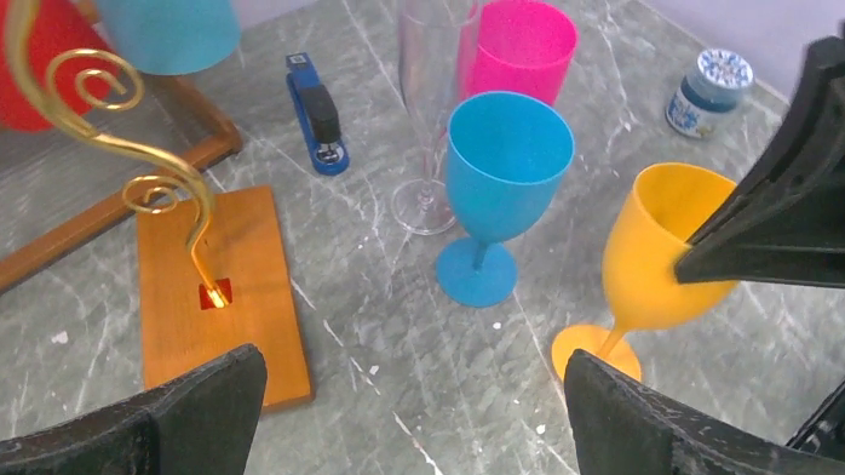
To bring the blue cup at <509, 133> into the middle of the view after focusing on the blue stapler, should I tell the operator to pan left or right?
Answer:
right
On a round trip from its current spot to the blue stapler and back, does the gripper's outbound leg head left in the camera view?
Answer:
yes
